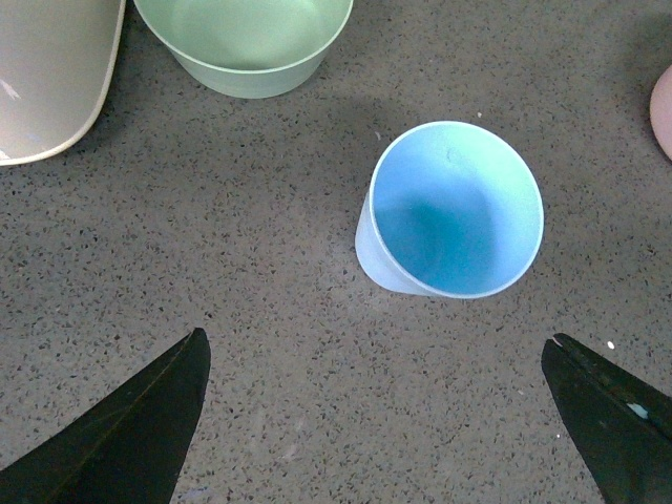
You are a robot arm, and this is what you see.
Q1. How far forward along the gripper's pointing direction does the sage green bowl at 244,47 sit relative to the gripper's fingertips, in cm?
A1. 21.7 centimetres

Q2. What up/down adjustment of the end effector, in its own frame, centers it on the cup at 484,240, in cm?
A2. down by 2.6 centimetres

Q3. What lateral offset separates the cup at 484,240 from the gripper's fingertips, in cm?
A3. right by 6.4 centimetres

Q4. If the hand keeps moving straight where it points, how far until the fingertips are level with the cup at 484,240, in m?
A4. 0.105 metres

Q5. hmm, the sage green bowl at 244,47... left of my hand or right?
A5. left

